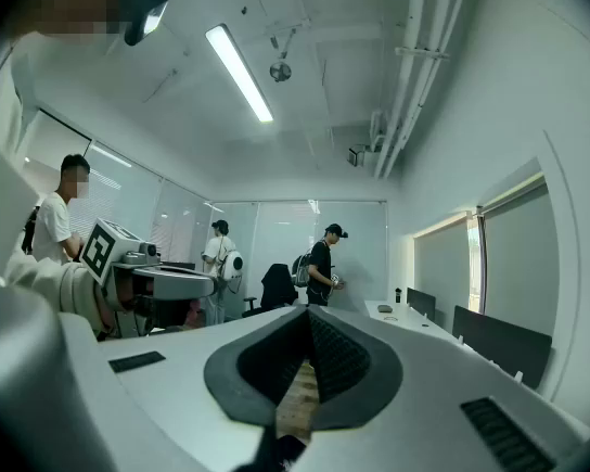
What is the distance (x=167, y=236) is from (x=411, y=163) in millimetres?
4087

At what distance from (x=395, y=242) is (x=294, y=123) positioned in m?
2.812

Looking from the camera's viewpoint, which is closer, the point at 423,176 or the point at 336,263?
the point at 423,176

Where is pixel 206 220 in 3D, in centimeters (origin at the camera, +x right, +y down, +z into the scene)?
(-188.6, -30.6, 330.9)

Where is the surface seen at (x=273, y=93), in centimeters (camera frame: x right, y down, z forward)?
(-37.3, -225.0, 210.7)

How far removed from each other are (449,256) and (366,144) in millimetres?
2431

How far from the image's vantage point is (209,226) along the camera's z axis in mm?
3360

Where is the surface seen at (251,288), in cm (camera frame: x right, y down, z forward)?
(-78.3, 92.7, 285.4)

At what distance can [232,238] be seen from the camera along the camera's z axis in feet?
10.332

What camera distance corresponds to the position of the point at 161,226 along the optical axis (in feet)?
7.629

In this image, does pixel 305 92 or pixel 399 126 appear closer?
pixel 399 126

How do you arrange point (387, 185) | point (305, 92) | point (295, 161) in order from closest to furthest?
1. point (305, 92)
2. point (387, 185)
3. point (295, 161)

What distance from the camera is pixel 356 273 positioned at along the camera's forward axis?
2480 millimetres

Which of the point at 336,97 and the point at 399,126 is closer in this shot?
the point at 399,126

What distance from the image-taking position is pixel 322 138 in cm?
306.5

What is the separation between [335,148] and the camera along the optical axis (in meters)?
2.933

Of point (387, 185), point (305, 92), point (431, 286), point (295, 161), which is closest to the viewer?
point (431, 286)

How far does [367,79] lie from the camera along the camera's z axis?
64.41 inches

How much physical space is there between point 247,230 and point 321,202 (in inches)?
58.12

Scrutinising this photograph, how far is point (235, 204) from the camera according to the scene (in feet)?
10.780

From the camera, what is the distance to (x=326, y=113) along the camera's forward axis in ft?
7.697

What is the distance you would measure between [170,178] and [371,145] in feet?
11.153

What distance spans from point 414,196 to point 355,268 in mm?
1403
